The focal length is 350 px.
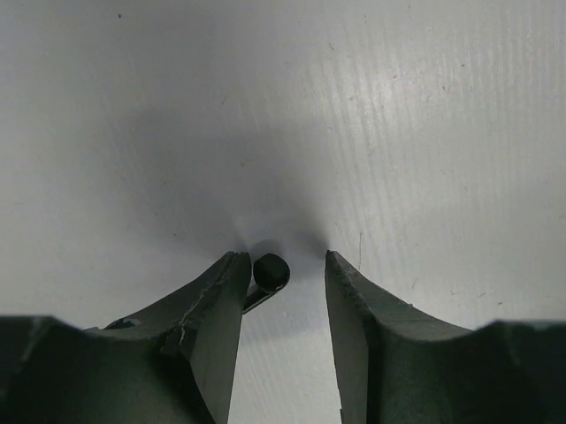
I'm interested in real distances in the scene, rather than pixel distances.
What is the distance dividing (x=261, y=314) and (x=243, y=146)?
0.079m

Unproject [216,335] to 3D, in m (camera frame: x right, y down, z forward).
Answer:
(-0.018, 0.033, 0.094)

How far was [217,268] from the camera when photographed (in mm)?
118

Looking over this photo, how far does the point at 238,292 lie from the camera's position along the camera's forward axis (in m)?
0.128

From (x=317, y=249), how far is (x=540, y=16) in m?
0.119

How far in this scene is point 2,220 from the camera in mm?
138

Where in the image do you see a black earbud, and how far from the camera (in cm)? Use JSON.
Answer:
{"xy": [271, 272], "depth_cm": 14.9}

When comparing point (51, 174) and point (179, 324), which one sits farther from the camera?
point (51, 174)

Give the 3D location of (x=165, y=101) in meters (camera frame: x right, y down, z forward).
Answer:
(-0.043, -0.042, 0.125)

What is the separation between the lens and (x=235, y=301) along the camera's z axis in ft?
0.408

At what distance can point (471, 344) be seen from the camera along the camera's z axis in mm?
34

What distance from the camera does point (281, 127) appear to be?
0.431 feet

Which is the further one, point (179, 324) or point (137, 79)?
point (137, 79)

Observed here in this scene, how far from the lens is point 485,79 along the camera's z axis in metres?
0.129

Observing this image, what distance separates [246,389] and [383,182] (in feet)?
0.415

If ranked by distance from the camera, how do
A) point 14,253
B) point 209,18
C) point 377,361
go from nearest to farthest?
point 377,361, point 209,18, point 14,253

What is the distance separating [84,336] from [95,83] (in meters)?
0.110

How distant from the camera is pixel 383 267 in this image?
157 mm
